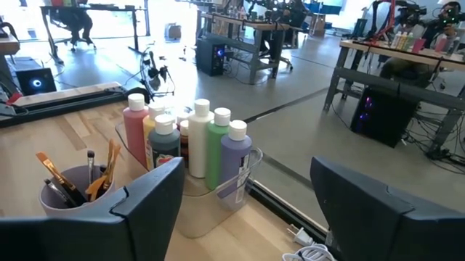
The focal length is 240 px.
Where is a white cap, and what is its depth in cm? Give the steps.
Location: (237, 126)
Opposite edges: (236, 141), (238, 120)
Size in the image = √((238 - 236)² + (141 - 120)²) = 21 px
Physical size ≈ 3.2 cm
Depth = focal length × physical size / size in the image = 240 × 3.2 / 21 = 36.6 cm
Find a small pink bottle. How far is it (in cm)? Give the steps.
Location: (136, 112)
Opposite edges: (135, 93), (135, 157)
Size in the image = 157 - 93 = 64 px
Physical size ≈ 12.2 cm
Depth = focal length × physical size / size in the image = 240 × 12.2 / 64 = 45.8 cm
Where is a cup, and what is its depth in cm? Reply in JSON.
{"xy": [76, 174], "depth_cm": 30.6}
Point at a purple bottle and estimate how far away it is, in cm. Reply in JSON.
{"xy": [236, 141], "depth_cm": 36.6}
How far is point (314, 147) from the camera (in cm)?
221.4
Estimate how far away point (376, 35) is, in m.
2.403
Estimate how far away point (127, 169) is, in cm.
50.0
